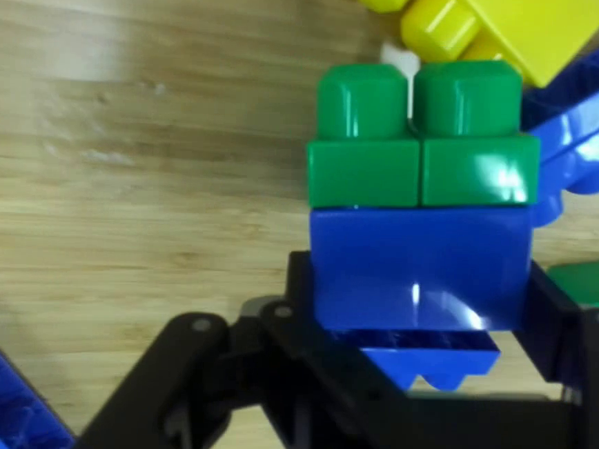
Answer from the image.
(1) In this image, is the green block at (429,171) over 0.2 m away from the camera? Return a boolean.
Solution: False
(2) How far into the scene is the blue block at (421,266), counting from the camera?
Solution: 14.9 cm from the camera.
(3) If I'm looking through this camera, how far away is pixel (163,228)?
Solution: Looks like 22.6 cm.
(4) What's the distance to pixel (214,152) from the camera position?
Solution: Maybe 21.5 cm.
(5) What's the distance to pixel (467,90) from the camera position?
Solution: The depth is 13.9 cm.
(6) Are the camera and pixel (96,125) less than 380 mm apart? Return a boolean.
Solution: True
